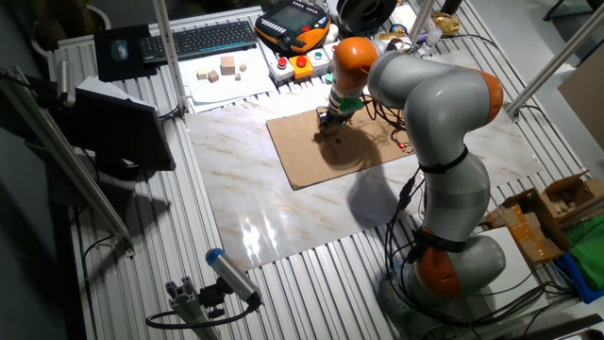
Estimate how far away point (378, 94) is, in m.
1.051
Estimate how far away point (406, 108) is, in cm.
89.1
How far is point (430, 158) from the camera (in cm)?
89.3
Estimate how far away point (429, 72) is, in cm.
97.1
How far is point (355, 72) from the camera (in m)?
1.167
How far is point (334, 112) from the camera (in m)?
1.418
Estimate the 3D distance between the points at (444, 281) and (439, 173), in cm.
24.7
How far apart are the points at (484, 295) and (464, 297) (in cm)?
5.5
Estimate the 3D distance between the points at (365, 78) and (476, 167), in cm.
43.1
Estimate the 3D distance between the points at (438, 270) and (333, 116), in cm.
68.2
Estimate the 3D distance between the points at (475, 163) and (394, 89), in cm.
25.3
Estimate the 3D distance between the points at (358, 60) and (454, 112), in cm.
38.5
